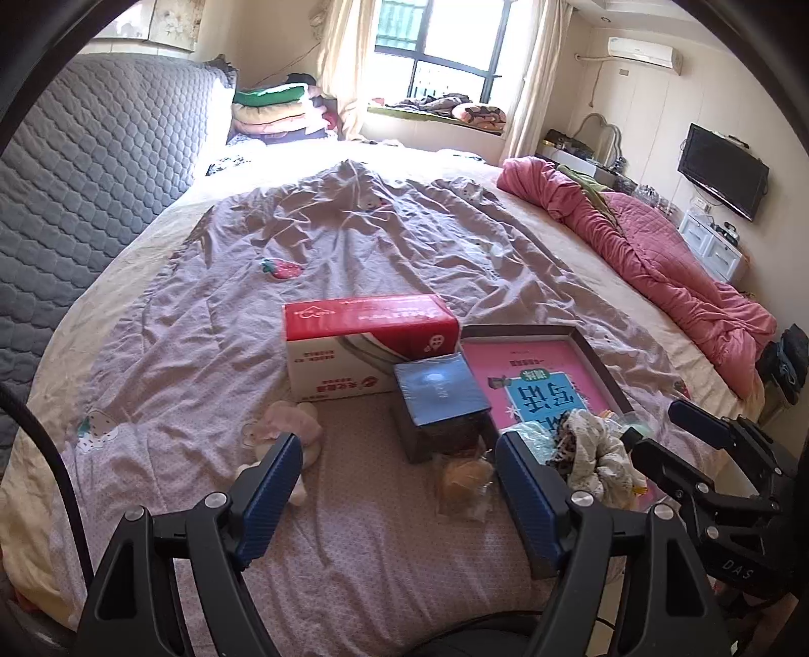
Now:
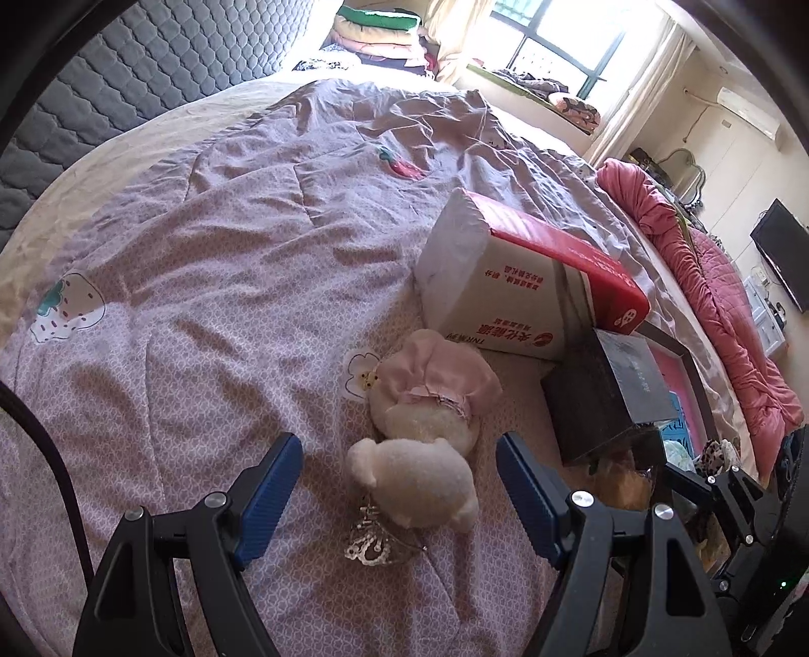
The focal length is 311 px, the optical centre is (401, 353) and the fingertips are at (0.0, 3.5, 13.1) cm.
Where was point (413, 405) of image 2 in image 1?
[265, 444]
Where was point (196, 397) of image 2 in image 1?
[174, 461]
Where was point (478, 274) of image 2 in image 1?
[292, 363]
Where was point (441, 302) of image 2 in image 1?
[291, 380]
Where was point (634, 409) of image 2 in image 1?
[424, 416]
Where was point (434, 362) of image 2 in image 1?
[274, 420]
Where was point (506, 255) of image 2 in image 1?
[302, 347]
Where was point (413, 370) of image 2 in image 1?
[265, 426]
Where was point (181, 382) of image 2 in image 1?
[166, 456]
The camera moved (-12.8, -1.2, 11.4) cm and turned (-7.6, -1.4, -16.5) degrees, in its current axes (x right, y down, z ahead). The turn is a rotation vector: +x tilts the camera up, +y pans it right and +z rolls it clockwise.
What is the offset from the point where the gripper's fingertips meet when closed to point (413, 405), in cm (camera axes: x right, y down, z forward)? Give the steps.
Match in image 1: (265, 444)
Lens distortion: too large to triangulate
Depth by eye ≈ 13.1 cm
Right of the camera = (x - centre x) · depth / focal length = (413 - 401) · 13.1 / 311 = 0.5 cm
Down from the camera = (y - centre y) · depth / focal length = (405 - 353) · 13.1 / 311 = 2.2 cm
Offset = (right, down, depth) - fingertips = (0.5, 2.2, 13.1) - (0.0, 3.5, 13.1) = (0.5, -1.3, 0.0) cm
Between the fingers? maybe
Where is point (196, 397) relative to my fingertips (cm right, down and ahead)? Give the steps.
Match in image 1: (174, 461)
Lens distortion: too large to triangulate
Depth by eye ≈ 11.8 cm
Right of the camera ≈ -9.3 cm
Down from the camera ≈ 2.0 cm
Offset = (right, down, depth) - fingertips = (-9.3, 2.0, 11.8) - (0.0, 3.5, 13.1) = (-9.3, -1.5, -1.3) cm
Between the fingers? no
